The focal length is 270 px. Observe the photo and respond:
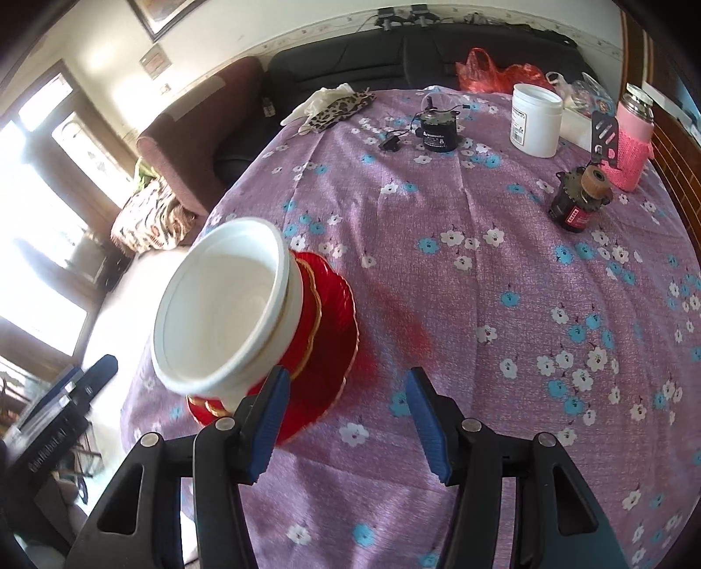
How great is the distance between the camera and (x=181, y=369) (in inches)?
7.19

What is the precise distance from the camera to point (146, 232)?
1.569m

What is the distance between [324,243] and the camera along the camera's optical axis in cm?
32.9

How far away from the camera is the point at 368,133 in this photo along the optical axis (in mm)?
423

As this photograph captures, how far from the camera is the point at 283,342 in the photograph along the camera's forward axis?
0.173m

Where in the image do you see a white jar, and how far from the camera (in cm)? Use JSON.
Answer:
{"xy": [536, 118], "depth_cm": 24.3}

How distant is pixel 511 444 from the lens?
0.068 metres

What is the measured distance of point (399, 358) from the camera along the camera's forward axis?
9.31 inches

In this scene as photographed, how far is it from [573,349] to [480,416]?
0.117 meters

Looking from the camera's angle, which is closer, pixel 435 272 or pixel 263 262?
pixel 263 262

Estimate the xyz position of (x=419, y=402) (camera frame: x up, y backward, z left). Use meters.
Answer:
(-0.039, -0.097, -0.028)

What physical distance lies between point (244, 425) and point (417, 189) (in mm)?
330

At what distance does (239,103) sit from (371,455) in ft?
5.685

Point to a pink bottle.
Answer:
[632,145]

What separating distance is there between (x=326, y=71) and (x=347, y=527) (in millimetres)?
1673

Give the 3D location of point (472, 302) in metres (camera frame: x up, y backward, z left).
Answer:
(0.000, -0.240, -0.122)

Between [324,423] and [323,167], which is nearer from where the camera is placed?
[324,423]

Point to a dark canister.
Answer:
[580,202]

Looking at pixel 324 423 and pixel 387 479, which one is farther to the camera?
pixel 324 423

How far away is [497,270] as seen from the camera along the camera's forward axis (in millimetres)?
249
